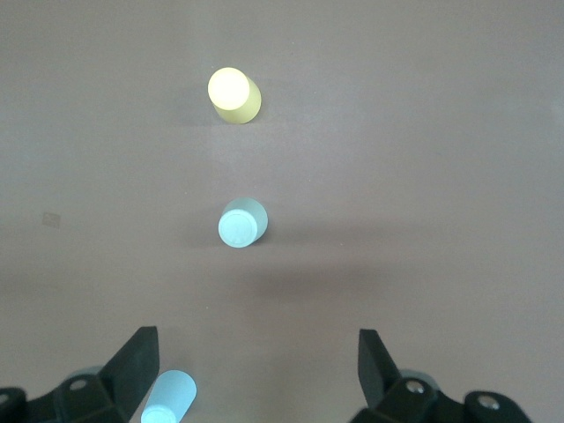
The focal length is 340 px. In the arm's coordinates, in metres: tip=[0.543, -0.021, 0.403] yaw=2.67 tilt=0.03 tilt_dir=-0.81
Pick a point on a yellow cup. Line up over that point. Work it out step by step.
Yellow cup: pixel (235, 97)
Going straight down, the gripper lands at: (283, 223)
Gap right in the picture ~ -0.061 m
Gap up in the picture ~ 0.185 m
Picture right, in the arm's axes = (cos(yaw), sin(yaw)) = (cos(2.67), sin(2.67)) = (-0.891, 0.454)
Picture up, in the arm's axes = (-sin(yaw), cos(yaw)) = (-0.454, -0.891)
Move = gap right * picture right + gap up * picture up = -0.061 * (-0.891, 0.454) + 0.185 * (-0.454, -0.891) = (-0.030, -0.193) m
Target = tip + move = (0.543, -0.021) + (-0.030, -0.193) = (0.513, -0.214) m
Distance to move = sqrt((-0.030)**2 + (-0.193)**2) = 0.195 m
Already lined up (within 0.02 m)? 0.195 >= 0.02, so no
